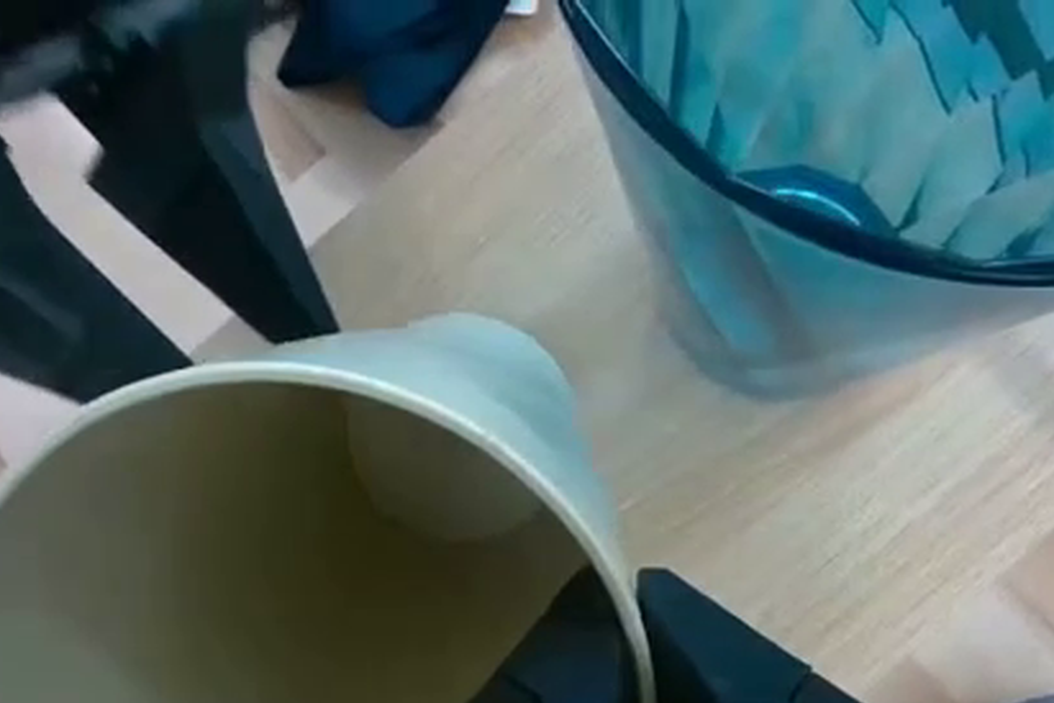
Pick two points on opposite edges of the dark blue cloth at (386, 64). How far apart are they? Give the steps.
Physical size ≈ 9.2 cm
Edge pixels: (280, 64), (470, 64)
Apparent size = 470 − 280 = 190 px
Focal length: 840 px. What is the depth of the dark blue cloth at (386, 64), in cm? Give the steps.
Distance = focal length × physical size / apparent size = 840 × 9.2 / 190 = 40.7 cm
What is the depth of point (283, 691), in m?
0.14
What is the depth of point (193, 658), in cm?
12.4
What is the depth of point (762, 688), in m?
0.07
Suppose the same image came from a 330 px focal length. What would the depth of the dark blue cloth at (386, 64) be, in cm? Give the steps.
Distance = focal length × physical size / apparent size = 330 × 9.2 / 190 = 16.0 cm
